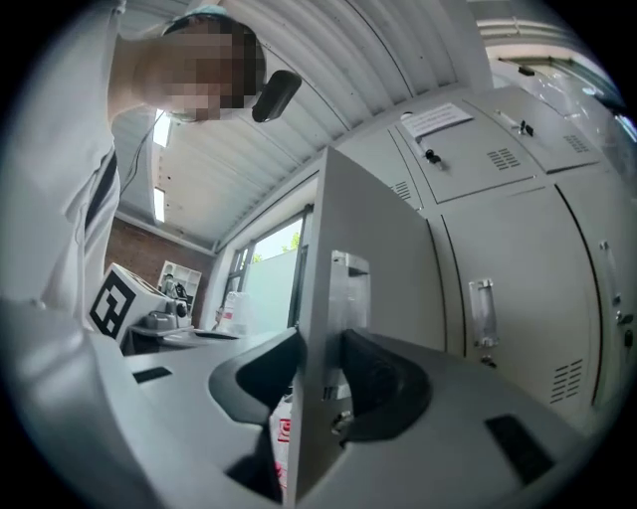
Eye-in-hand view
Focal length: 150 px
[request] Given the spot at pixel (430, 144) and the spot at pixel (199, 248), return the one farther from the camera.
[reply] the spot at pixel (199, 248)
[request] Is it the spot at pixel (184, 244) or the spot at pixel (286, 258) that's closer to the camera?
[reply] the spot at pixel (286, 258)
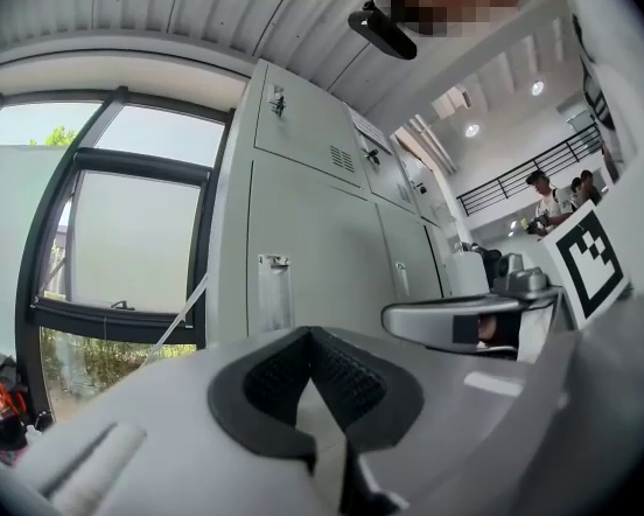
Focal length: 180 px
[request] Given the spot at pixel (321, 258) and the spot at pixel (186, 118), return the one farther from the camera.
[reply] the spot at pixel (186, 118)
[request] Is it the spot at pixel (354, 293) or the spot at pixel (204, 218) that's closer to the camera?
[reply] the spot at pixel (354, 293)
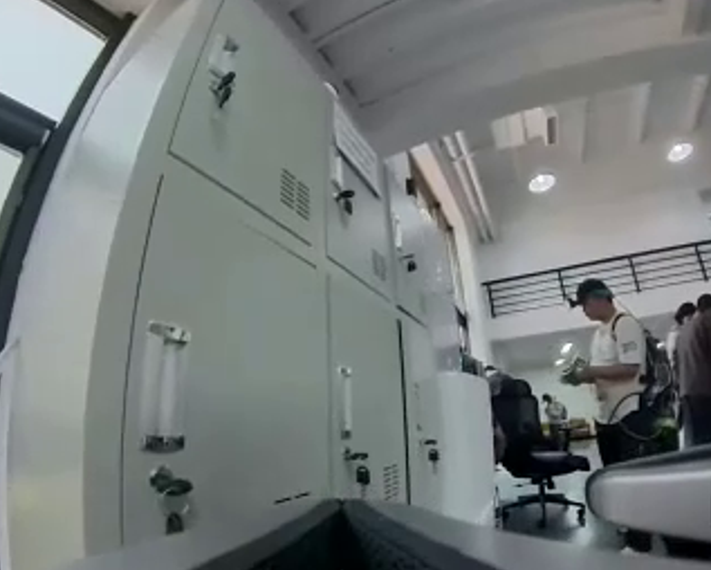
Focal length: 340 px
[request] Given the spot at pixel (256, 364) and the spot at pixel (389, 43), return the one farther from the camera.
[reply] the spot at pixel (389, 43)
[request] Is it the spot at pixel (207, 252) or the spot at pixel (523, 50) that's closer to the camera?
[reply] the spot at pixel (207, 252)
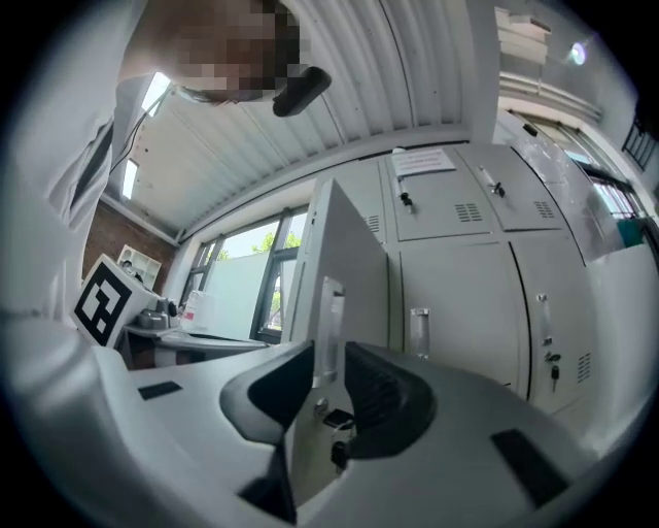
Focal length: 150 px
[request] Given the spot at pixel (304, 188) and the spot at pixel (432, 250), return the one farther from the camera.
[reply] the spot at pixel (304, 188)
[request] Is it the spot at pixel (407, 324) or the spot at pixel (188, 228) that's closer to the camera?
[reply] the spot at pixel (407, 324)
